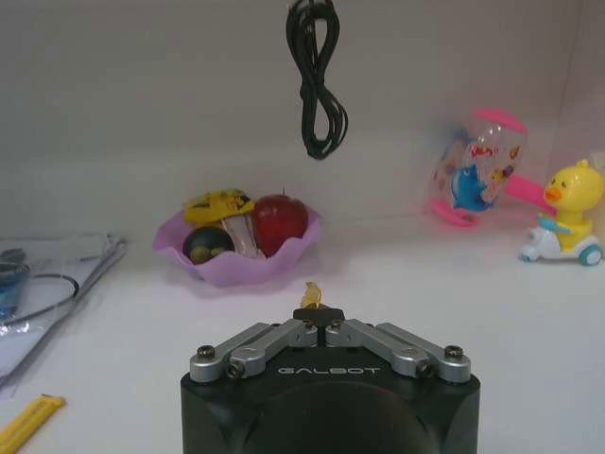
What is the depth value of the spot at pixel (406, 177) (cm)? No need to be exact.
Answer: Estimated at 61 cm.
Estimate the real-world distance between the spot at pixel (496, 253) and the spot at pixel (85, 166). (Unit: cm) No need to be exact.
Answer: Roughly 59 cm in a straight line.
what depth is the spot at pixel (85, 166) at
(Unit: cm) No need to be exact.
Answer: Estimated at 54 cm.
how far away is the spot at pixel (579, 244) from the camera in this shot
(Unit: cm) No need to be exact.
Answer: It's roughly 44 cm from the lens.
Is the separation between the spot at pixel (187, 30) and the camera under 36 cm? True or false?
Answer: false
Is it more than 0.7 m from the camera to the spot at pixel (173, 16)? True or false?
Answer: false
